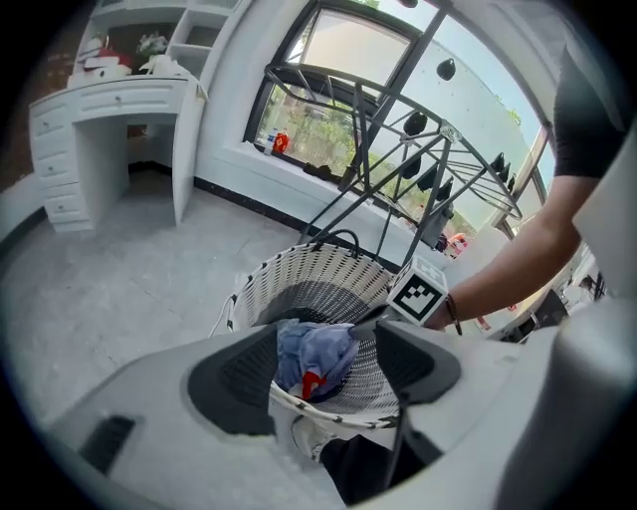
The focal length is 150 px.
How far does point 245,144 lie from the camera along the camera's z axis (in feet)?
3.301

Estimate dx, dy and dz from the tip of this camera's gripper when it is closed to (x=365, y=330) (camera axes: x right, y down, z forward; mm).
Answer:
(68, 90, 137)

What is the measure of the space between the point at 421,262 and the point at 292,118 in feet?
4.726

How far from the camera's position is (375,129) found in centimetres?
90.2

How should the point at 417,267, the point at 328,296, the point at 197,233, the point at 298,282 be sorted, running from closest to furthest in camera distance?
the point at 417,267, the point at 298,282, the point at 328,296, the point at 197,233

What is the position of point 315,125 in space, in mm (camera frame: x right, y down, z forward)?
(-71, -1032, 1022)

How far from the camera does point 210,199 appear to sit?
0.977 m

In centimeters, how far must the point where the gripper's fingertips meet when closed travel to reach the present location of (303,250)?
24.1

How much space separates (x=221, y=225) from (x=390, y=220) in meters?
1.179

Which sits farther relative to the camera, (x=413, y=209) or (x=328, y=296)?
(x=413, y=209)

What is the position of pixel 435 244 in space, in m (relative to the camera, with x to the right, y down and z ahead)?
(0.940, -0.052, 1.099)

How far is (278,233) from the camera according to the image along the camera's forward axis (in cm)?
102.5

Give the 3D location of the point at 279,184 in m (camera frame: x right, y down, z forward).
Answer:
(-0.307, -0.457, 0.970)

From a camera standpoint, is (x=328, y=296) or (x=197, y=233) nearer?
(x=328, y=296)

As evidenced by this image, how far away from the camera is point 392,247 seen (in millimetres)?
1154

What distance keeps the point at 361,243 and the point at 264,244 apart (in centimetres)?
71.6

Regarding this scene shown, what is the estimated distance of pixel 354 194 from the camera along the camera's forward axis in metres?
1.166

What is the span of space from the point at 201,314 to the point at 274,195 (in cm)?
85.6

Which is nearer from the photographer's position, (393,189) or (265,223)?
(265,223)

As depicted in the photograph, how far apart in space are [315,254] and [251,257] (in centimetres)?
54.1

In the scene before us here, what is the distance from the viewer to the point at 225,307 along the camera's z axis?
51.6cm

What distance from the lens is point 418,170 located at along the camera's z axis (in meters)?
1.063

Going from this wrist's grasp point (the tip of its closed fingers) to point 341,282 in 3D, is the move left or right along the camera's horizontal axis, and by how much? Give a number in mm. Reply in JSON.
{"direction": "right", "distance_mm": 51}

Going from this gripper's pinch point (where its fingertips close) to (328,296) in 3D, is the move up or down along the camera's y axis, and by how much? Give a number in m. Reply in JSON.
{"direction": "down", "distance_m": 0.104}

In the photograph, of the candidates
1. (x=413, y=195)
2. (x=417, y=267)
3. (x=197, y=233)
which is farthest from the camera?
(x=413, y=195)

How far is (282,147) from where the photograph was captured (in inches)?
42.36

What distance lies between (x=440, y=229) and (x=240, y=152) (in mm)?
1644
